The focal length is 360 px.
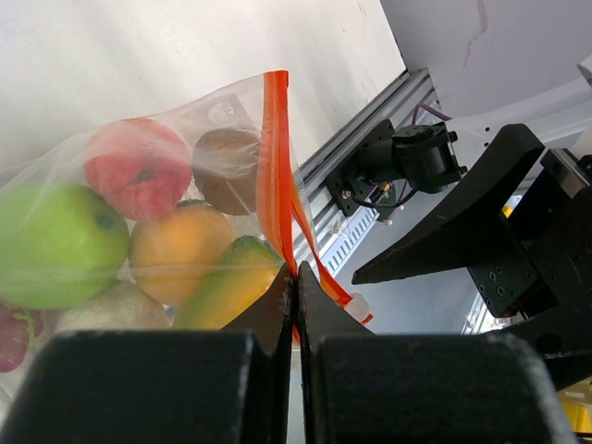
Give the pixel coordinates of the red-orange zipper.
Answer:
(275, 157)

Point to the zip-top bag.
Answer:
[185,116]

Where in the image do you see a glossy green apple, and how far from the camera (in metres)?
[55,240], 0.220 metres

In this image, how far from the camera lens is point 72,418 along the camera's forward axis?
29mm

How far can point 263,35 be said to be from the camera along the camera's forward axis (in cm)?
45.2

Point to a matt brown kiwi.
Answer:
(227,171)

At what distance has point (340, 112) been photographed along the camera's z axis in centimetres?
54.5

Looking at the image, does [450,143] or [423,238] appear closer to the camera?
[423,238]

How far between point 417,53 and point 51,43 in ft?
2.107

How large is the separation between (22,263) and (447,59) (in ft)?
2.441

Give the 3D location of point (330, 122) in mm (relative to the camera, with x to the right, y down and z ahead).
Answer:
(49, -143, 529)

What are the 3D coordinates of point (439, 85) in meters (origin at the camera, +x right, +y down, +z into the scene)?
(0.294, -0.276, 0.736)

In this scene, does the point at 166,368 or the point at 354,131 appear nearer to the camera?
the point at 166,368

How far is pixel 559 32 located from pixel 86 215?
718mm

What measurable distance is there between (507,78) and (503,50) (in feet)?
0.166

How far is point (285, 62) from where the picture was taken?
47.3 centimetres

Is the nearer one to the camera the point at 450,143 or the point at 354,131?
the point at 450,143

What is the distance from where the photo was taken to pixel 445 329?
2.362ft

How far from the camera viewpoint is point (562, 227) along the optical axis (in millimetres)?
173

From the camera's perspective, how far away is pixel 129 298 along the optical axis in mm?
238

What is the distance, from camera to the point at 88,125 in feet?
1.024
